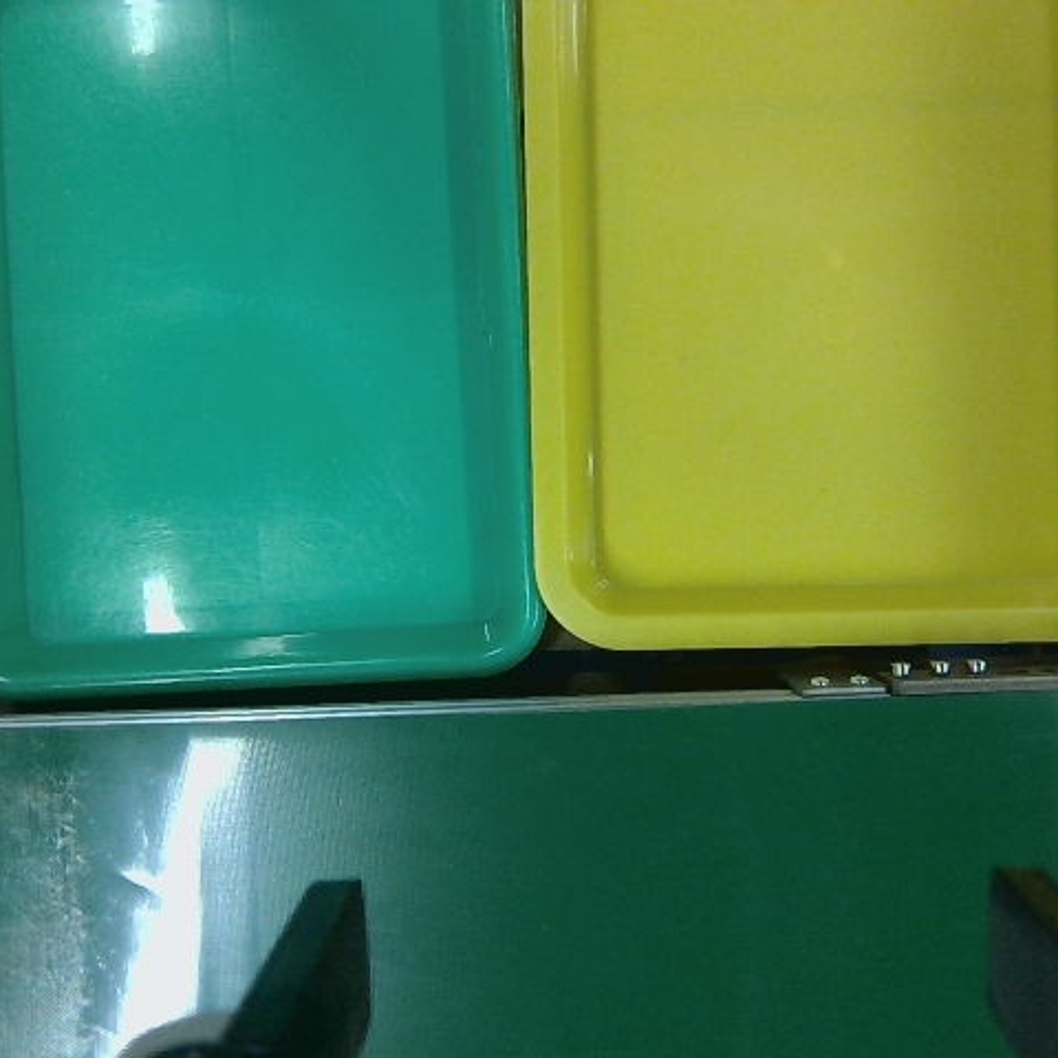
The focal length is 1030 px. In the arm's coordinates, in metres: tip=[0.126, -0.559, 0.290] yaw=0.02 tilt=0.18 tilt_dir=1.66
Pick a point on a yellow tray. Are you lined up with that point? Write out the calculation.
Yellow tray: pixel (851, 276)
Spot straight below the gripper: (639, 721)
Gap right in the image ≈ 0.099 m
Gap up in the image ≈ 0.183 m
Image right, in the arm's axes = (cos(yaw), sin(yaw)) = (cos(0.02), sin(0.02)) = (1.000, 0.020)
Image up, in the arm's axes = (-sin(yaw), cos(yaw)) = (-0.020, 1.000)
Move = gap right × image right + gap up × image up = 0.099 × (1.000, 0.020) + 0.183 × (-0.020, 1.000) = (0.095, 0.185) m
Goal = tip + move = (0.126, -0.559) + (0.095, 0.185) = (0.221, -0.374) m
Length of the move = √(0.095² + 0.185²) = 0.208 m
Lined up (within 0.02 m)? 0.208 ≥ 0.02, so no
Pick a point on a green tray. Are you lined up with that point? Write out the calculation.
Green tray: pixel (225, 230)
Spot straight below the gripper: (639, 721)
Gap right in the image ≈ -0.175 m
Gap up in the image ≈ 0.212 m
Image right, in the arm's axes = (cos(yaw), sin(yaw)) = (cos(0.02), sin(0.02)) = (1.000, 0.020)
Image up, in the arm's axes = (-sin(yaw), cos(yaw)) = (-0.020, 1.000)
Move = gap right × image right + gap up × image up = -0.175 × (1.000, 0.020) + 0.212 × (-0.020, 1.000) = (-0.179, 0.208) m
Goal = tip + move = (0.126, -0.559) + (-0.179, 0.208) = (-0.053, -0.351) m
Length of the move = √((-0.179)² + 0.208²) = 0.274 m
Lined up (within 0.02 m)? 0.274 ≥ 0.02, so no
